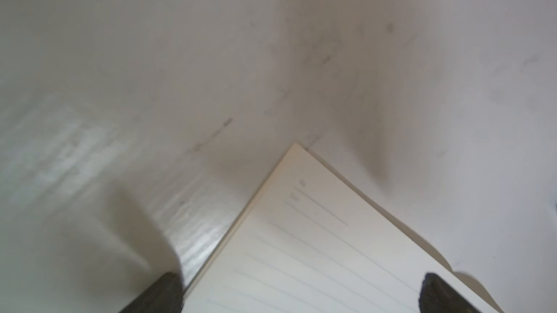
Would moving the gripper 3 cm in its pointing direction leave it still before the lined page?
No

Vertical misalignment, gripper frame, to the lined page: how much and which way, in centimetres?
down: 3.1

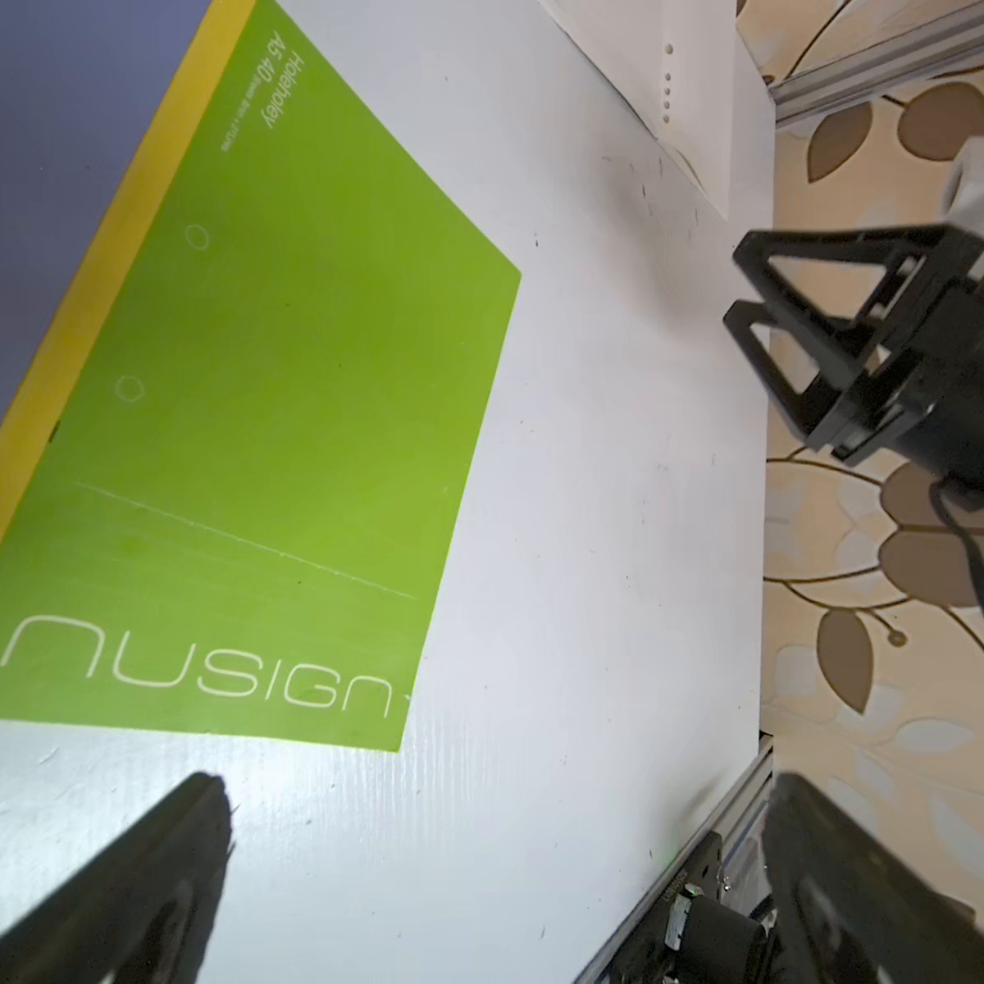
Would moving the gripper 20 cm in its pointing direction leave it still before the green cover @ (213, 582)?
No

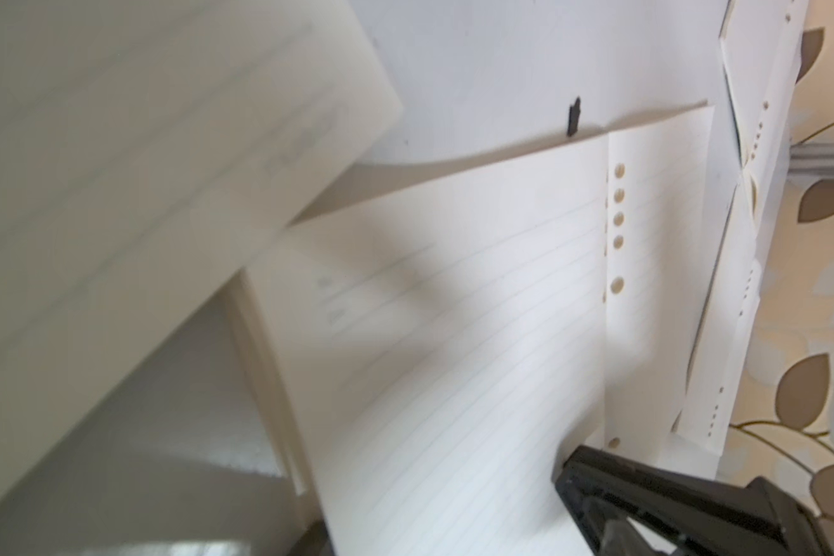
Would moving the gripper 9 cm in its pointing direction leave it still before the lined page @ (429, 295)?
No

